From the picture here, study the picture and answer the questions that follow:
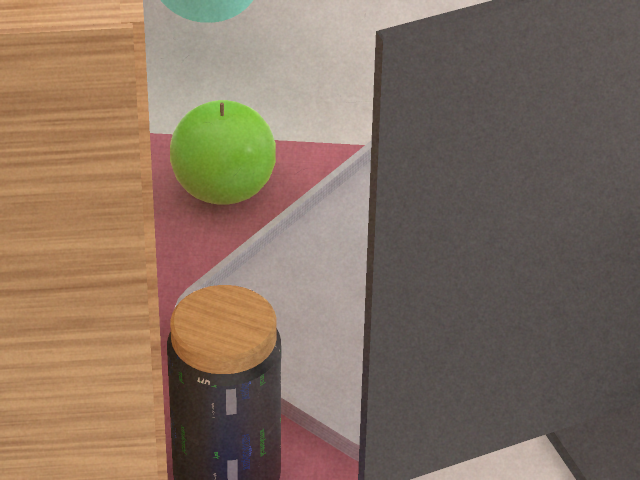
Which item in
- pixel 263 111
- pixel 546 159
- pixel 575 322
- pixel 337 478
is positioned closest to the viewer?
pixel 546 159

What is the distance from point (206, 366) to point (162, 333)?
0.663ft

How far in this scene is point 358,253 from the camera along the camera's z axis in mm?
1501

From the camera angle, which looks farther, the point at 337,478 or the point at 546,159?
the point at 337,478

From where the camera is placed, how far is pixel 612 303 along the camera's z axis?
1.229 m

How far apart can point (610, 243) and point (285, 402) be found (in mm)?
282

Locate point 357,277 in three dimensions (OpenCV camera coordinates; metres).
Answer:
(0.025, 0.025, 1.484)

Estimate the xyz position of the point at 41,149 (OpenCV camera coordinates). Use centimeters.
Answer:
(-13.3, -4.3, 105.9)

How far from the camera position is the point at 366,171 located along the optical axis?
1.562m

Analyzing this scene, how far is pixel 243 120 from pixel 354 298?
14.6 cm

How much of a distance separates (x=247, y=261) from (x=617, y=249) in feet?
1.188

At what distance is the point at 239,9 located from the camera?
1.600 m

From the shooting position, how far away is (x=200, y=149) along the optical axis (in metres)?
1.494

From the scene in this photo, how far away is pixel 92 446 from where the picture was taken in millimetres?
1209

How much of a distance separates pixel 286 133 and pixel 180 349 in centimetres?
37.2

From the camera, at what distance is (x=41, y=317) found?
113.7 centimetres

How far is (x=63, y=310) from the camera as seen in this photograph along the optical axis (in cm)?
113.5

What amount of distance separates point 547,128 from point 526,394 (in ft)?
0.656

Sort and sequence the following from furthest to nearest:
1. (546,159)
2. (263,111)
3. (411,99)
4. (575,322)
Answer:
(263,111), (575,322), (546,159), (411,99)

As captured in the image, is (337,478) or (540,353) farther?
(337,478)

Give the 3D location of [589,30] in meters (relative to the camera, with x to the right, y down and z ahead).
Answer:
(0.131, -0.102, 1.078)

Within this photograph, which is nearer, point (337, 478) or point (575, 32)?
point (575, 32)

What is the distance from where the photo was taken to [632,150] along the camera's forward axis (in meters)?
1.150
